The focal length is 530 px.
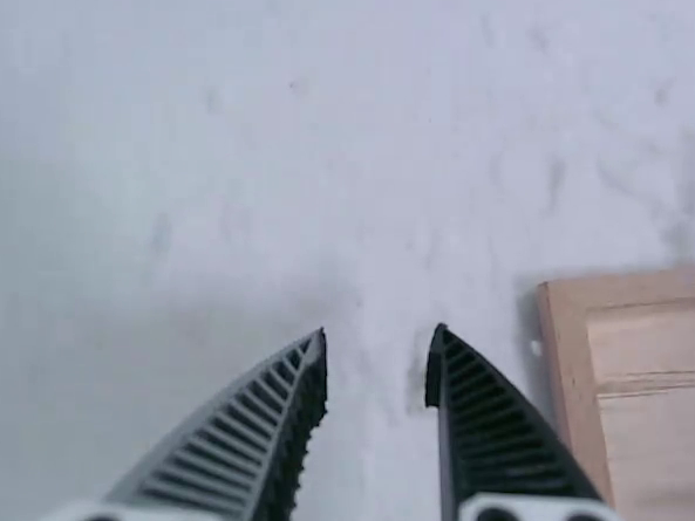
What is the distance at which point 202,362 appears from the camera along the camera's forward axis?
0.154 m

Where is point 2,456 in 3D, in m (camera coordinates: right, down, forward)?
(-0.097, 0.055, 0.151)

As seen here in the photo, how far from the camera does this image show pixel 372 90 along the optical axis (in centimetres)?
17.0

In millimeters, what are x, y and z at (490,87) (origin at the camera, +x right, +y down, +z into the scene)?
(46, -56, 169)

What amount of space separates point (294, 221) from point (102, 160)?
0.064 m

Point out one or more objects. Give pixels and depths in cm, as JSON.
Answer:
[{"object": "tray", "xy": [561, 370], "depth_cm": 14.6}]

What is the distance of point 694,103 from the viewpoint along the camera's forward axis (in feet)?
0.546

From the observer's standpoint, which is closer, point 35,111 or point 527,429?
point 527,429

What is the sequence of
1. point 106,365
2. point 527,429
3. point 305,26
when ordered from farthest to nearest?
1. point 305,26
2. point 106,365
3. point 527,429

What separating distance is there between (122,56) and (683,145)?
182mm

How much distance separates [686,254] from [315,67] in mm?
128

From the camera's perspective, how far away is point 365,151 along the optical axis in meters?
0.166

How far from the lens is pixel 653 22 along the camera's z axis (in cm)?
17.2

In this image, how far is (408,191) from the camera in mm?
163

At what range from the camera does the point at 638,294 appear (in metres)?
0.149

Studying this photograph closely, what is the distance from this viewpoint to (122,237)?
6.40 inches

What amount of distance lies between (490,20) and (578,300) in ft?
0.313
